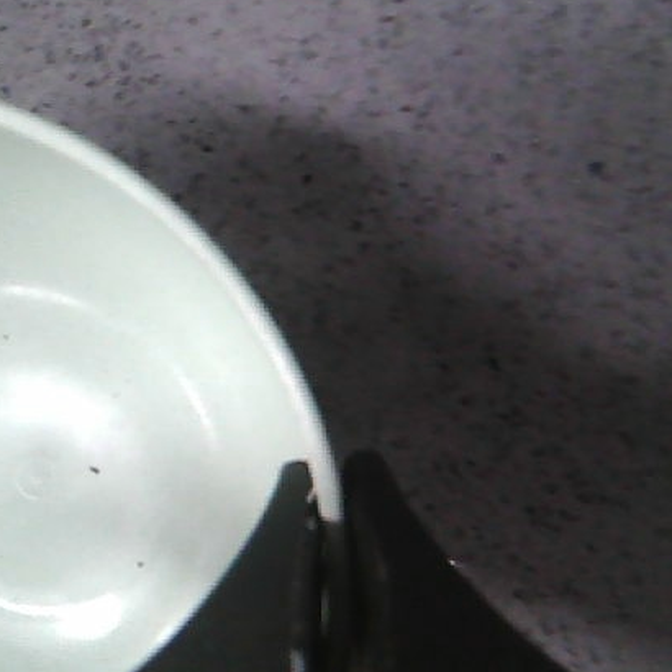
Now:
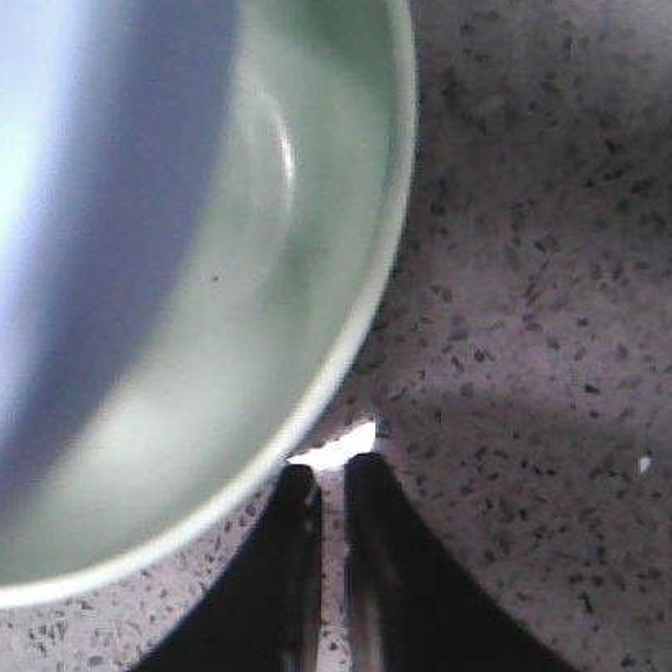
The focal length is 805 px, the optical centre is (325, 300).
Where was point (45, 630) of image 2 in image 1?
out of view
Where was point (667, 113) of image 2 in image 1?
[480, 345]
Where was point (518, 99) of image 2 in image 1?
[369, 328]
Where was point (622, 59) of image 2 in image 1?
[446, 301]
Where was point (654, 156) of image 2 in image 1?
[472, 378]
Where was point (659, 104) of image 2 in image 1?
[474, 337]
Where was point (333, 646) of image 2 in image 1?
out of view
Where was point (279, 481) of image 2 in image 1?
on the gripper
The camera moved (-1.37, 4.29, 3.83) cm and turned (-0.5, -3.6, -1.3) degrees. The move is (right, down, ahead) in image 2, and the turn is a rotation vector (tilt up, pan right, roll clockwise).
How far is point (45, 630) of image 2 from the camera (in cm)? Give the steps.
Match in image 1: out of view, so can't triangulate
Depth: about 16.7 cm
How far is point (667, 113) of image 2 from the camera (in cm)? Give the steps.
Match in image 1: (480, 345)
Lens distortion: small
Corrected for the turn = (480, 345) rotated by (0.5, 3.6, 1.3) degrees = (532, 343)
Disparity in y = 343 - 113 = 230 px
Pixels from centre = 343 - 300 = 43 px
Depth = (focal length * move down - pixels from centre * move ahead) / disparity = (805 * 4.29 - 43 * 3.83) / 230 = (3453.45 - 164.69) / 230 = 3288.76 / 230 = 14.3 cm
